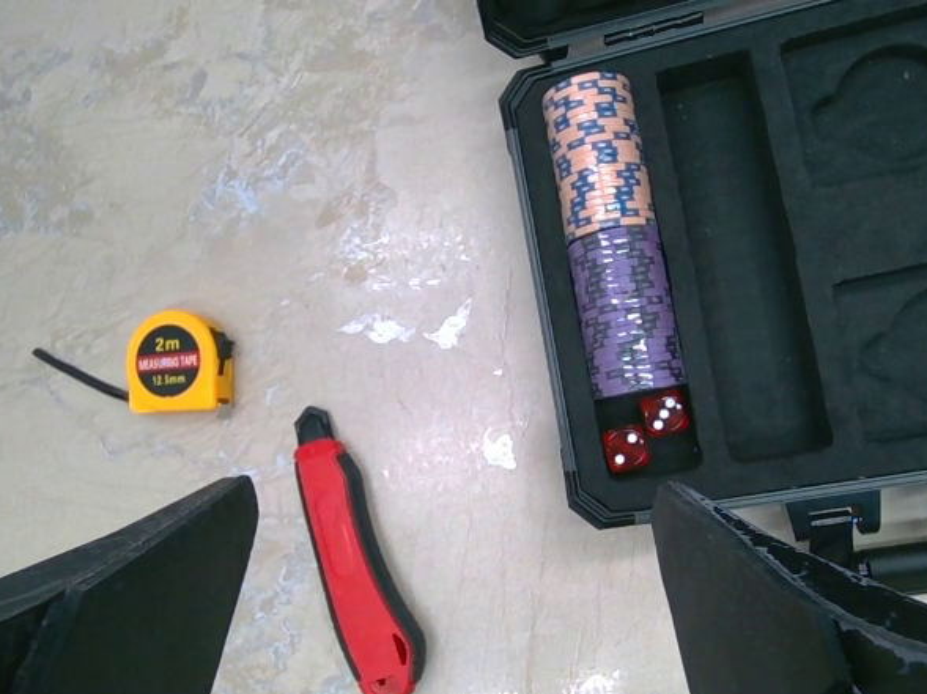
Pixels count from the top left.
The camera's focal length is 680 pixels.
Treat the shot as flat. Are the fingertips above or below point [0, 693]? above
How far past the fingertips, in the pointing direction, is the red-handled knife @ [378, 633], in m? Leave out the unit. 0.053
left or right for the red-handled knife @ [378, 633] left
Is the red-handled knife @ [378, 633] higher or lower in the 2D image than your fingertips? lower
